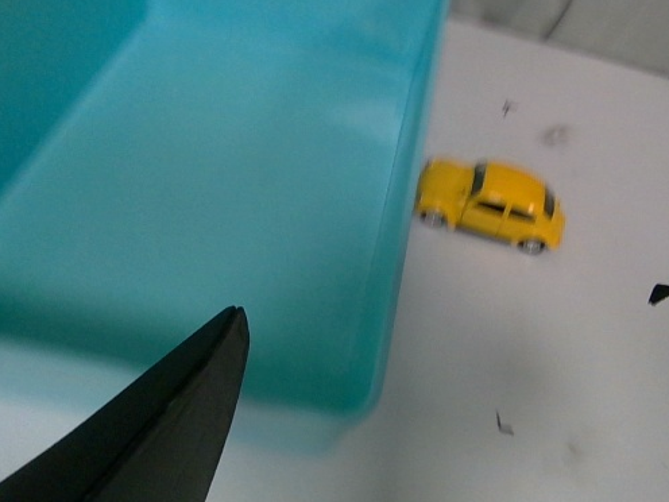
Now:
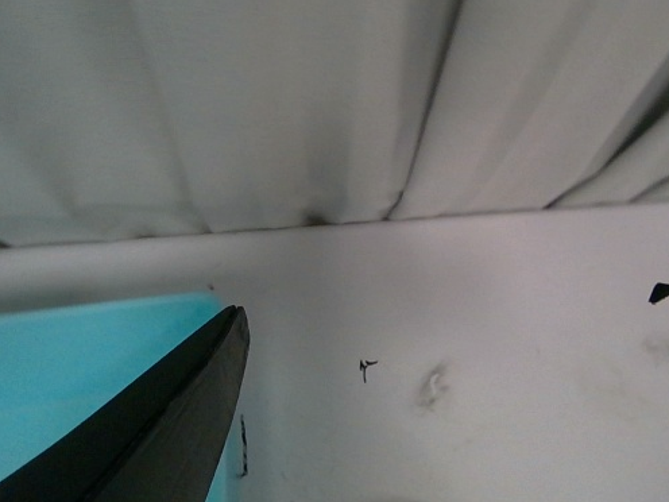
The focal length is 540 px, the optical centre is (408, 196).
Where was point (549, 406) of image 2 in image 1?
[643, 181]
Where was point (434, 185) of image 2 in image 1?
out of view
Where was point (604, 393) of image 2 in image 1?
out of view
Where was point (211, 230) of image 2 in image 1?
hidden
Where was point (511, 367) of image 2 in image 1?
[619, 150]
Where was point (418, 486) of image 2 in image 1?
hidden
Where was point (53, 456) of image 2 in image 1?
on the gripper
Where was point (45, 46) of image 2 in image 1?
out of view
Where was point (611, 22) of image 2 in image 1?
out of view
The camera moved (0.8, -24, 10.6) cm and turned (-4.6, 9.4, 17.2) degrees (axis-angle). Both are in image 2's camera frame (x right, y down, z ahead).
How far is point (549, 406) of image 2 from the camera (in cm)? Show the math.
In image 1: (643, 181)
Lens distortion: small
Without the rotation = (643, 181) rotated by (4.6, -9.4, -17.2) degrees = (526, 87)
Parallax in y = 87 − 406 = -319 px
Pixels from centre = 87 − 196 = -109 px
Depth = (focal length × move down − pixels from centre × move ahead) / parallax = (540 × (-24) − (-109) × 10.6) / (-319) = (-12960 − (-1155.4)) / (-319) = -11804.6 / (-319) = 37.0 cm
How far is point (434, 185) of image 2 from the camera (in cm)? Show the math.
In image 1: out of view, so can't triangulate
Depth by eye ≈ 37.6 cm
